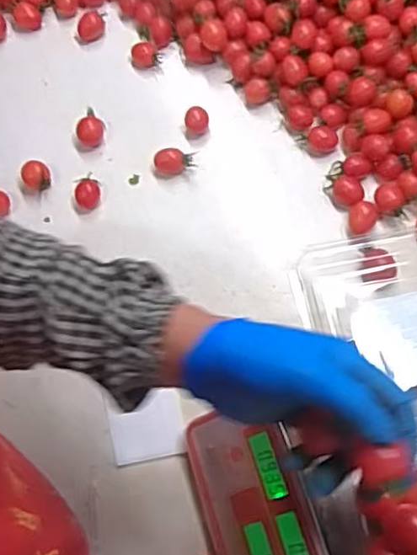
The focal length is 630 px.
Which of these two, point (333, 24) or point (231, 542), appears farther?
point (333, 24)

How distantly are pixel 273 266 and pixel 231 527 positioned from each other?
0.260m

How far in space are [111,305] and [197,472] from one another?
264 millimetres

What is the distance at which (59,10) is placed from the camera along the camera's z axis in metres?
0.779

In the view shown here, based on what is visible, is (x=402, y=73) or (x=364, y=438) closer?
(x=364, y=438)

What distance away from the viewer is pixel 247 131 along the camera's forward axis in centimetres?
72.6

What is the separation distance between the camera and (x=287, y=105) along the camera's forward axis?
2.343ft

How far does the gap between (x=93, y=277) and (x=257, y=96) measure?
406 millimetres

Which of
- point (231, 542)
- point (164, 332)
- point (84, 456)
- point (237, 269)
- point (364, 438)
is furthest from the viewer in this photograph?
point (237, 269)

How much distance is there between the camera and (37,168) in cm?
69.2

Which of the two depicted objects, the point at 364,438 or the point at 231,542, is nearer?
the point at 364,438

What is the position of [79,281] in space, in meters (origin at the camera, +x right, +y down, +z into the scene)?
(-0.080, 0.002, 0.395)

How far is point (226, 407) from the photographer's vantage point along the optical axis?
0.395 m

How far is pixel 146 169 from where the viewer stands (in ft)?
2.327

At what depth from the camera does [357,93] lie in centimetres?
69.1

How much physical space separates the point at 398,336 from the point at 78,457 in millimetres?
319

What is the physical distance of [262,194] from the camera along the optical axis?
27.41 inches

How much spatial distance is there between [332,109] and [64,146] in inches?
12.03

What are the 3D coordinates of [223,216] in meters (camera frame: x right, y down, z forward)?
(0.017, -0.068, 0.694)

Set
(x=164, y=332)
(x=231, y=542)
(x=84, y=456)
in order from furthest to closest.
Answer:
(x=84, y=456)
(x=231, y=542)
(x=164, y=332)

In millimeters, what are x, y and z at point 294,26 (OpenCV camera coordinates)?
(96, -280, 699)

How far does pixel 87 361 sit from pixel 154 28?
50.1 centimetres

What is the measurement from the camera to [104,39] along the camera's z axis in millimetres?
770
